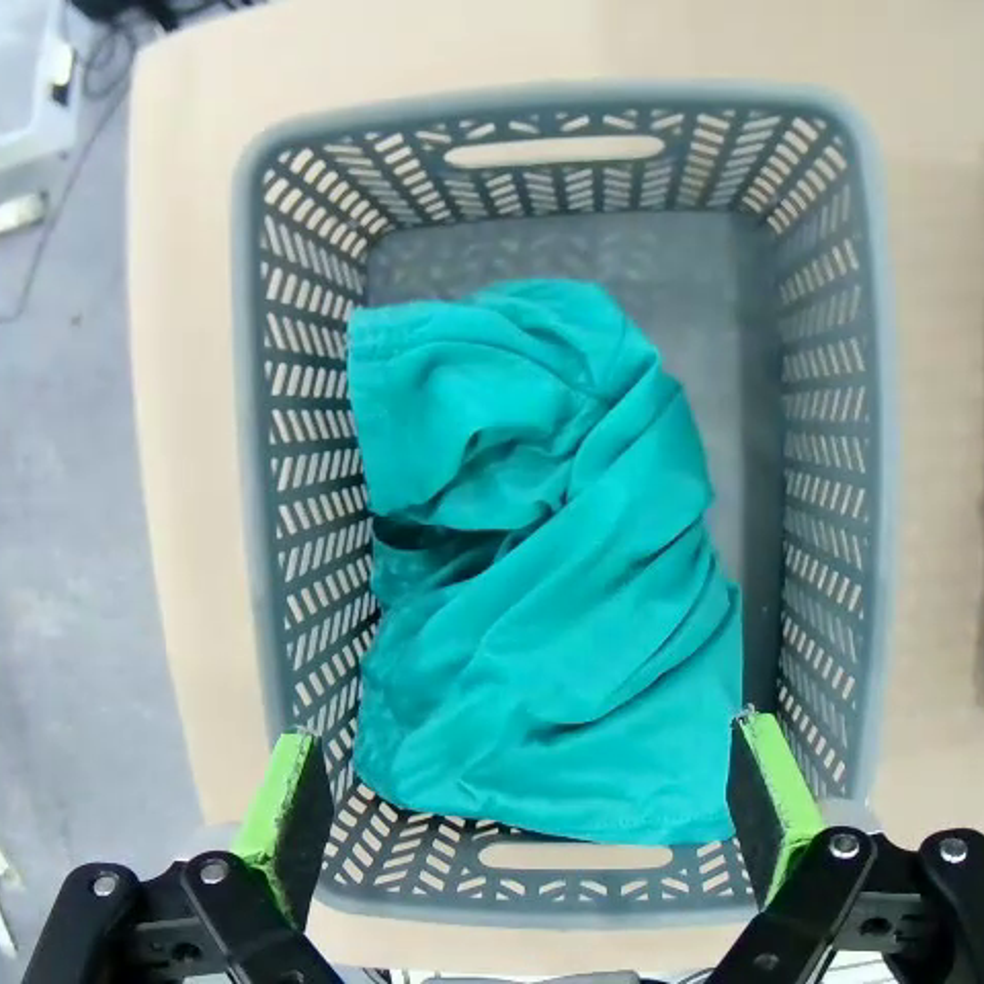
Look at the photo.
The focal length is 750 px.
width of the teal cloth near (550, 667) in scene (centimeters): 15.3
